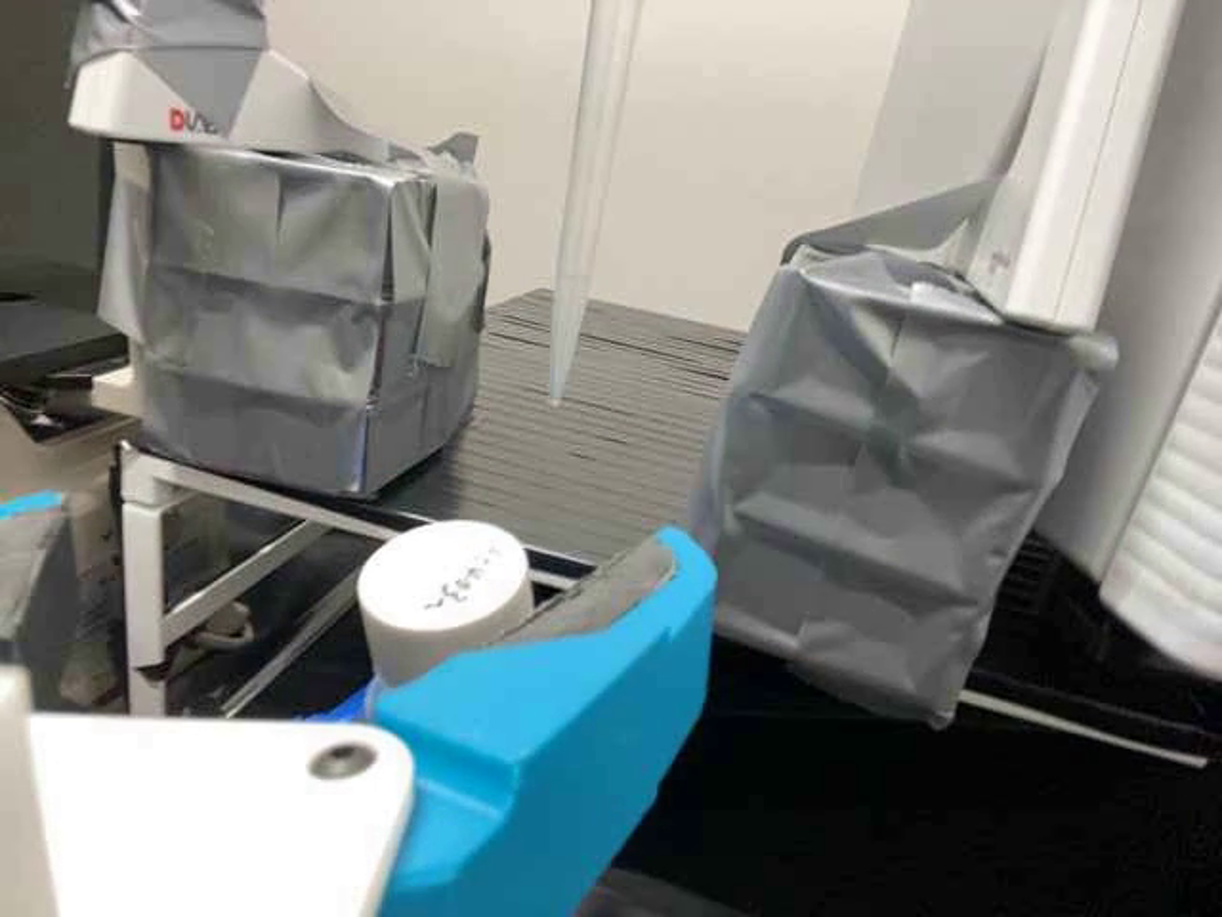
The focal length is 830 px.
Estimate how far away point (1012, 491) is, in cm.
21.8
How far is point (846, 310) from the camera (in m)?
0.21
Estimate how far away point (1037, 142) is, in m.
0.21
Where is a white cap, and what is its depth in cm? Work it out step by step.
Position in the image: (443, 587)
Edge pixels: (365, 626), (524, 552)
Span in the image = sqrt((524 - 365)**2 + (626 - 552)**2) = 175 px
Physical span ~ 3.9 cm
Distance from the camera = focal length * physical span / span in the image = 830 * 3.9 / 175 = 18.5 cm
